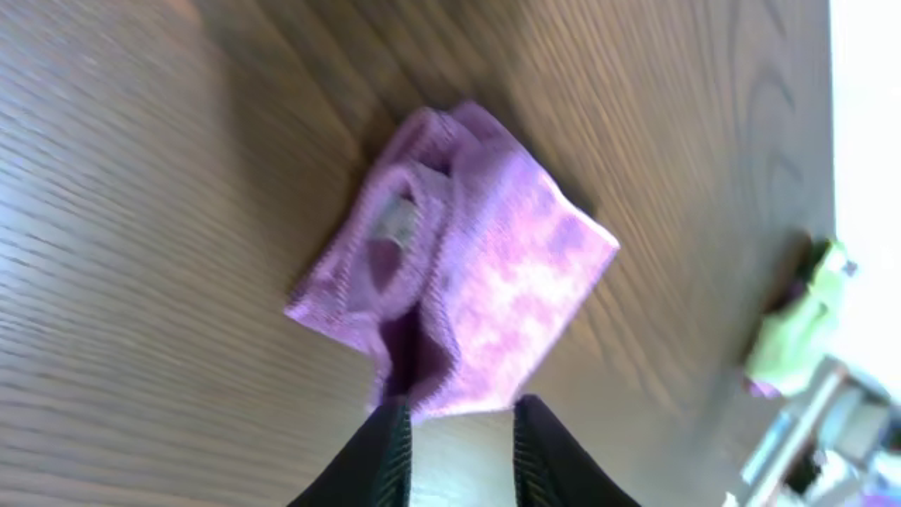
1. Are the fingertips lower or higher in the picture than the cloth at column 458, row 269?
Lower.
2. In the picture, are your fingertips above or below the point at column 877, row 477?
Above.
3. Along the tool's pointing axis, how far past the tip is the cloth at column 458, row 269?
About 73mm.
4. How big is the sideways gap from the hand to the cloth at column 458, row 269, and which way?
2mm right.
